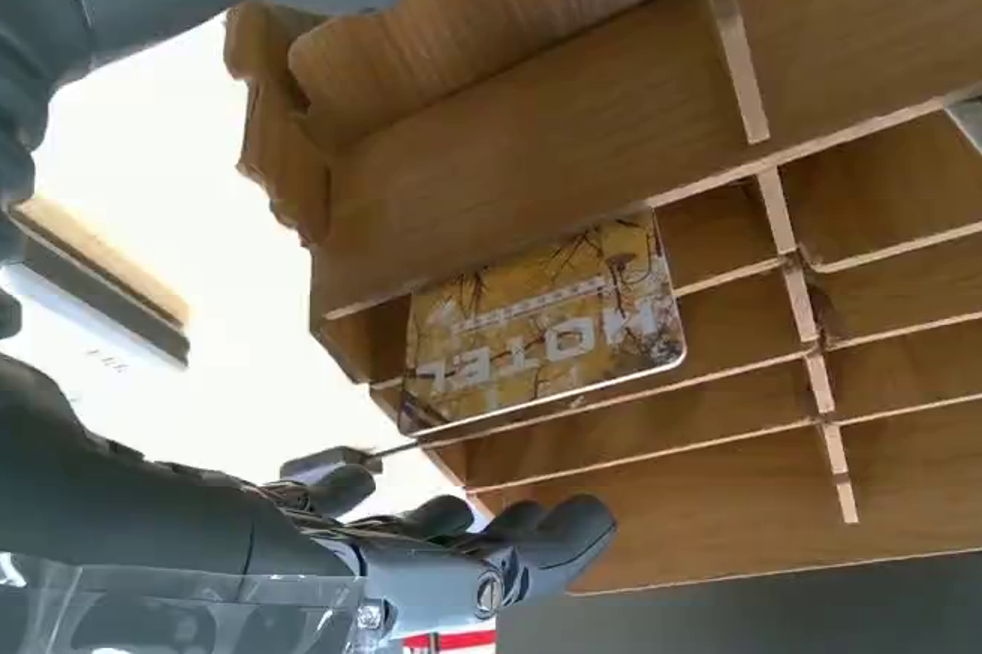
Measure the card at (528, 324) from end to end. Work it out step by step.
Actual span ≈ 5.3 cm
Endpoints: (405, 359), (669, 286)
Span in the image = √((669 - 405)² + (359 - 286)²) = 274 px
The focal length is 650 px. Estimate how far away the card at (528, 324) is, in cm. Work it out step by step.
Distance = focal length · actual span / span in the image = 650 · 5.3 / 274 = 12.6 cm
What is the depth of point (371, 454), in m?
0.525
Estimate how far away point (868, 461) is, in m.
0.196
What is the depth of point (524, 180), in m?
0.140
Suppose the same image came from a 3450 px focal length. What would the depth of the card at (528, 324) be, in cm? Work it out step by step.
Distance = focal length · actual span / span in the image = 3450 · 5.3 / 274 = 66.7 cm
